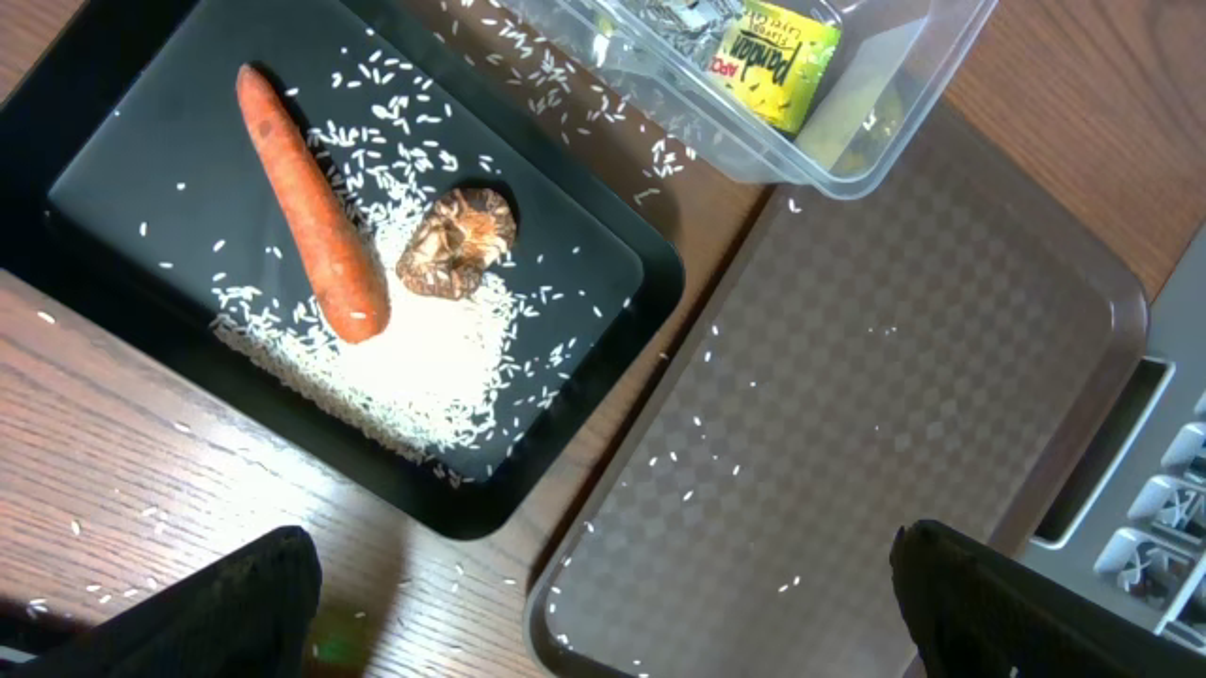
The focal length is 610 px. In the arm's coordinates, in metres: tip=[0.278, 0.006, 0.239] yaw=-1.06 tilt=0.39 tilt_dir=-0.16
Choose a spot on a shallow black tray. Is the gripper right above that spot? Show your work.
Shallow black tray: at (119, 115)
Spot straight below the gripper: (493, 333)
Offset right in the image: about -0.167 m
Offset up in the image: about 0.104 m
Image right, in the arm's axes = (cos(yaw), sin(yaw)) = (cos(-1.06), sin(-1.06)) = (0.489, -0.872)
Image up, in the arm's axes = (-sin(yaw), cos(yaw)) = (0.872, 0.489)
Move = offset right * image right + offset up * image up = -0.167 * (0.489, -0.872) + 0.104 * (0.872, 0.489) = (0.009, 0.196) m
Goal = tip + move = (0.278, 0.006) + (0.009, 0.196) = (0.287, 0.202) m
Distance to move = sqrt(0.009^2 + 0.196^2) = 0.196 m
Lined up (within 0.02 m)? 0.196 >= 0.02, so no
